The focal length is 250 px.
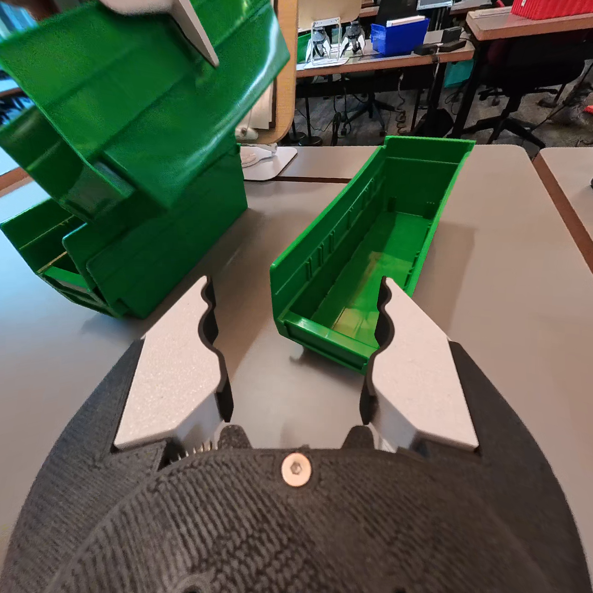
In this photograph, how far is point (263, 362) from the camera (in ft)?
0.839

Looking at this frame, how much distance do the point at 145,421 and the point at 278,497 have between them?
3.8cm

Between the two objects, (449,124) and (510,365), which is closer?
(510,365)

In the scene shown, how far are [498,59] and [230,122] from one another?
1712 mm

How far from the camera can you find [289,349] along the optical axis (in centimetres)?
26.1

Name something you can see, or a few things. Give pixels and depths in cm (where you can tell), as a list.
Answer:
- grey table (497,321): 25.3 cm
- blue bin (397,35): 120.8 cm
- single green bin (369,250): 34.0 cm
- wooden panel (285,80)
- red bin (552,6): 101.3 cm

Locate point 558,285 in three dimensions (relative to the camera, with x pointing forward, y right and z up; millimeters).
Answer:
(272, 286, 12)

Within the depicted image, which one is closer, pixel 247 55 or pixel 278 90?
pixel 247 55

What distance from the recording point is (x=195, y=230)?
345 mm

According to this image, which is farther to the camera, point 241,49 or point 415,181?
point 415,181

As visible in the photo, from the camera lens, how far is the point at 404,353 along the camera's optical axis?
8.1 cm

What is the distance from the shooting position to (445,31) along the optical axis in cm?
119.6

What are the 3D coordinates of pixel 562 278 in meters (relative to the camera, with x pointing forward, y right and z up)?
(0.277, 0.296, 0.020)

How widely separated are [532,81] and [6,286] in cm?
252.4

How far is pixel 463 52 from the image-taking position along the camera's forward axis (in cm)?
111.2

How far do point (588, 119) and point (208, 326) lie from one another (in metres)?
3.498

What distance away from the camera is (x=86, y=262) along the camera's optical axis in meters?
0.230

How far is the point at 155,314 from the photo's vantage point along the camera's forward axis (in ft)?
1.034
